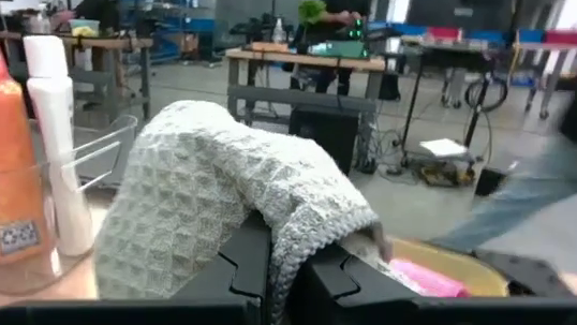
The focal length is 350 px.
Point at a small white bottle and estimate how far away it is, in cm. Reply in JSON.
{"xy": [49, 83], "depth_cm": 25.7}
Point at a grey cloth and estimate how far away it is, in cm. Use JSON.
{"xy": [213, 168], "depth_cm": 11.1}
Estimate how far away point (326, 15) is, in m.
2.63
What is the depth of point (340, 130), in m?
2.41
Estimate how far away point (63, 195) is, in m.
0.28
